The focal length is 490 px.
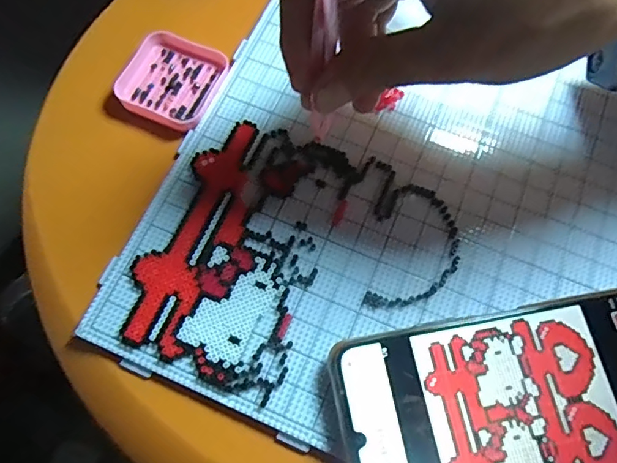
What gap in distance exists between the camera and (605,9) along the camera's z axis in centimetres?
15.5

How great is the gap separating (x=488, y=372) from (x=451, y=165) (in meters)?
0.103

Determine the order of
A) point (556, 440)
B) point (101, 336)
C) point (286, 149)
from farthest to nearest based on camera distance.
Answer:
point (286, 149), point (101, 336), point (556, 440)

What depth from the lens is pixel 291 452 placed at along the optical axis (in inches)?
8.18

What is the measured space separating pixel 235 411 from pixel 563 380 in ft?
0.454

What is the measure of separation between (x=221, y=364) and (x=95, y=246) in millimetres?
85

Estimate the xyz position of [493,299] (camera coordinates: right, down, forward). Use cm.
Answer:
(8.6, 3.2, 22.8)

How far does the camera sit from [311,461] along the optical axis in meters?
0.207

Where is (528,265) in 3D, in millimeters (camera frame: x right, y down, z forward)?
(105, 16, 234)

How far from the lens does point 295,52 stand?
0.620 ft

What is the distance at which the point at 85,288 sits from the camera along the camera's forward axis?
0.750ft

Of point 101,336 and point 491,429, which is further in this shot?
point 101,336

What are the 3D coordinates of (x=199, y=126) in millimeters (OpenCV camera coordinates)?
(-57, -55, 258)

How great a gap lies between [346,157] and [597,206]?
127 mm

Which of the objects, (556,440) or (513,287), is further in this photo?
(513,287)

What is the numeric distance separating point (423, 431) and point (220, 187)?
0.471 ft

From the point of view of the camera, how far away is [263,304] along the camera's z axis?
224 millimetres

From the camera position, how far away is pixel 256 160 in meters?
0.248

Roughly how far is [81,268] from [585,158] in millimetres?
257

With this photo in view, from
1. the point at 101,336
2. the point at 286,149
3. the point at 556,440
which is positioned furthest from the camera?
the point at 286,149

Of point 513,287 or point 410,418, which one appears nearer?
point 410,418

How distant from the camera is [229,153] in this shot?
0.249 m

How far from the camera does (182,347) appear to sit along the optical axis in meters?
0.217
